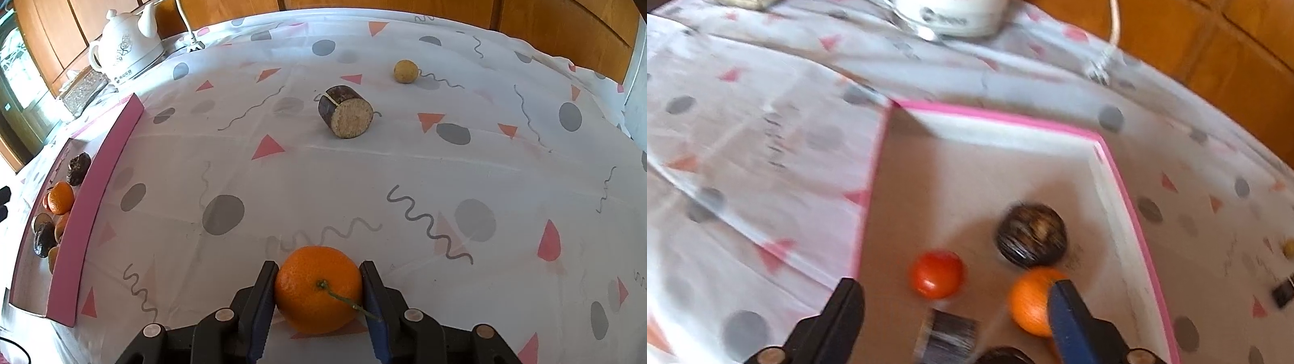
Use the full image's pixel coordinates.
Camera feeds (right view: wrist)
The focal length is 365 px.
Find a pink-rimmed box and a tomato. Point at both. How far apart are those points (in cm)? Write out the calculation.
Pink-rimmed box: at (1129, 218), depth: about 24.7 cm
Tomato: at (937, 274), depth: about 19.1 cm
Gap across the image: about 14.0 cm
Depth gap = 24.7 - 19.1 = 5.6 cm
Straight-line distance = sqrt(gap across the image^2 + depth gap^2) = sqrt(14.0^2 + 5.6^2) = 15.1 cm
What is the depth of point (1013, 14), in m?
0.49
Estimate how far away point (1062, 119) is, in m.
0.36
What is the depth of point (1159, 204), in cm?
30.9
